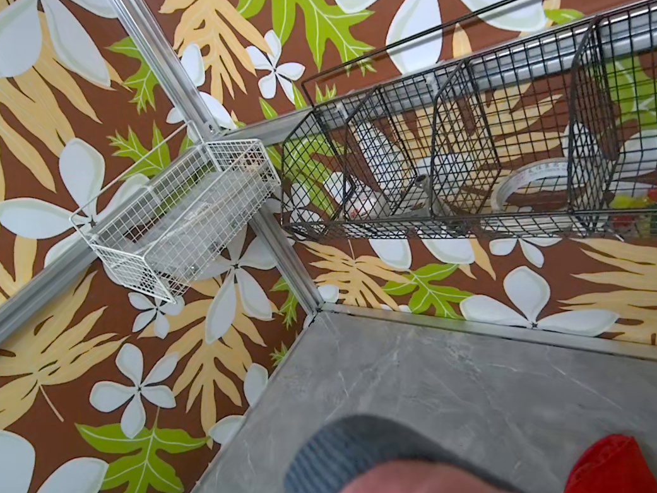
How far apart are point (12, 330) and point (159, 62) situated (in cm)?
44.1

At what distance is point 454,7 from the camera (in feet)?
1.441

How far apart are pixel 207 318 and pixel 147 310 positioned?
12.0 centimetres

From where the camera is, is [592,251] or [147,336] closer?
[592,251]

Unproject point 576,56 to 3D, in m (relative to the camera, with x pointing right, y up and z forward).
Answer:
(0.203, 0.145, 0.361)

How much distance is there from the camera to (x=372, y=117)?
54.3 centimetres

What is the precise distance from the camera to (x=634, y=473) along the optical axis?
0.438 meters

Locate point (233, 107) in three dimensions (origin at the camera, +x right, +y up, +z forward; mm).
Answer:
(-161, 219, 726)

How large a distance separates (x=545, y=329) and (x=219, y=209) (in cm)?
52.4

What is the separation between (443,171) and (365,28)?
7.70 inches

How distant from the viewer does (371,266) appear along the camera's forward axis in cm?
80.8

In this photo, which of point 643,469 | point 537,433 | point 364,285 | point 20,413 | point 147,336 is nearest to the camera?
point 643,469

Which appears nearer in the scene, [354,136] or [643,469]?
[643,469]

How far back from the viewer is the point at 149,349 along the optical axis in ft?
2.356

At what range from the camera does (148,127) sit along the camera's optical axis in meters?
0.718

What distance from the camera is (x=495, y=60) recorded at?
42.1 cm

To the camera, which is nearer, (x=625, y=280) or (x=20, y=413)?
(x=625, y=280)

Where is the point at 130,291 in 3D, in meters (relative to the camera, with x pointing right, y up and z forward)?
(-0.328, -0.071, 0.693)

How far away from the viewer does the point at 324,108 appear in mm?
571

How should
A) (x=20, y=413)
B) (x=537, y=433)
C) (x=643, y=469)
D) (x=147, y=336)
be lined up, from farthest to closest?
(x=147, y=336)
(x=20, y=413)
(x=537, y=433)
(x=643, y=469)

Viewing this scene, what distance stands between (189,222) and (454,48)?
0.408 m

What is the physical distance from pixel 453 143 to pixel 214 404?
0.621m

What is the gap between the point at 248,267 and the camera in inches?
34.38
